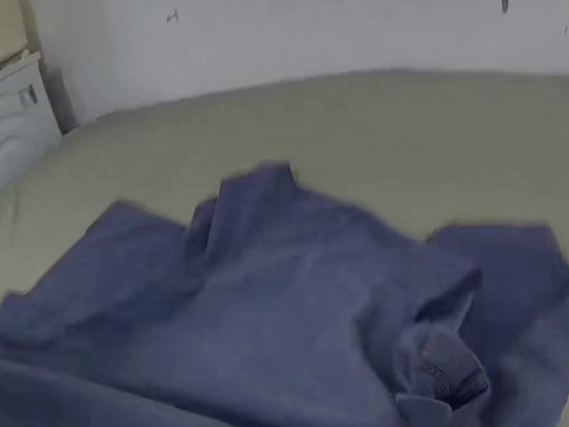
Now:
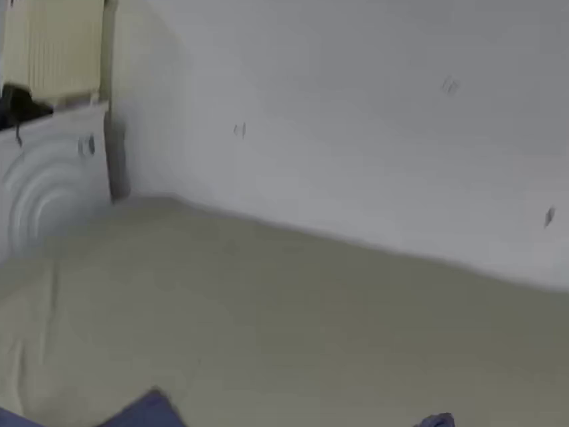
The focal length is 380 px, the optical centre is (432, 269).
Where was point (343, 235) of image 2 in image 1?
[300, 78]
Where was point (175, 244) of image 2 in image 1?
[132, 140]
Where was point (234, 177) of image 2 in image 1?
[178, 63]
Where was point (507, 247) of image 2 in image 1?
[470, 44]
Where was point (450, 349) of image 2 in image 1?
[433, 117]
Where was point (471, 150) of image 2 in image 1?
out of view
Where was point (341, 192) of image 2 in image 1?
[288, 35]
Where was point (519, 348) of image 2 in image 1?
[507, 108]
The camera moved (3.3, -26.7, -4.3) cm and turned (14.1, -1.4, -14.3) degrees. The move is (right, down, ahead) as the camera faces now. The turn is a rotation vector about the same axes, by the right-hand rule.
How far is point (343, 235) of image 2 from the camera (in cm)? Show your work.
Match in image 1: (300, 78)
Lens distortion: too large to triangulate
Depth by eye ≈ 112.7 cm
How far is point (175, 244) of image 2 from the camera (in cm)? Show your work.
Match in image 1: (132, 140)
Lens distortion: too large to triangulate
Depth by eye ≈ 94.8 cm
